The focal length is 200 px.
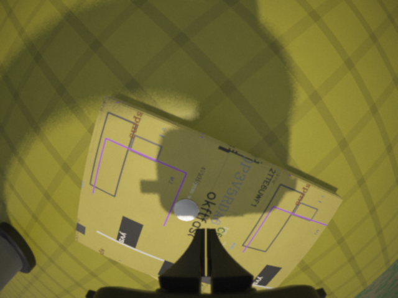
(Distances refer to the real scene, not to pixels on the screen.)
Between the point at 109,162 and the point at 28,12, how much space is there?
200 mm

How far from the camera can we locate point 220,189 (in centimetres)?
14.7

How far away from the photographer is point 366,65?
13.1cm

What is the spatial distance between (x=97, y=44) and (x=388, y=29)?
287 mm

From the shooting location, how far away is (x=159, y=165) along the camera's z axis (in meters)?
0.144

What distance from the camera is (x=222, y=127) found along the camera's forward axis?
151mm

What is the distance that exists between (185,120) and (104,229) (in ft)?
0.399

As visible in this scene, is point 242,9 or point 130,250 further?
point 130,250

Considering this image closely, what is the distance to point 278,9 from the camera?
0.127 metres

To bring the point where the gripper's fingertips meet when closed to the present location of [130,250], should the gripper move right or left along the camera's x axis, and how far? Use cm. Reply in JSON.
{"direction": "left", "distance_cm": 6.8}

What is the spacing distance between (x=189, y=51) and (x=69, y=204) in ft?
0.607

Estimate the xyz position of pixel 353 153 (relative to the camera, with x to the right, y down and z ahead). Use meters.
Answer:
(0.144, 0.004, 0.151)

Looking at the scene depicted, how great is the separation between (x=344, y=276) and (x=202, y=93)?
29.8cm

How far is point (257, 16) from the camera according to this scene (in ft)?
0.426

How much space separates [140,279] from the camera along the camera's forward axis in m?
0.194

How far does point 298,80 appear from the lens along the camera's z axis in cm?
14.0

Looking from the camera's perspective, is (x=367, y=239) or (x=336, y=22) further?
(x=367, y=239)

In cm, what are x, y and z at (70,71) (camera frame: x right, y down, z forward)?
(-11.3, -6.8, 14.4)

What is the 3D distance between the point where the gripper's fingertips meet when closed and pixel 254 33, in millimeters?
153

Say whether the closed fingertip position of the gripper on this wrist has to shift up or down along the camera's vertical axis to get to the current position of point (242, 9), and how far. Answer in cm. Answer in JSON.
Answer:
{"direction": "up", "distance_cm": 16.9}

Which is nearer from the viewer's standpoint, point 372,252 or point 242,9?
point 242,9

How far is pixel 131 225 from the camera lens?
15.8cm

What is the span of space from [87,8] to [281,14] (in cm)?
16.6

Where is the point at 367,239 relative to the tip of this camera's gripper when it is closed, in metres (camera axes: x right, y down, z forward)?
(0.207, 0.053, 0.044)

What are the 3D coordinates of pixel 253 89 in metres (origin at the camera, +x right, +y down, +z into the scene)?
(0.041, -0.045, 0.144)
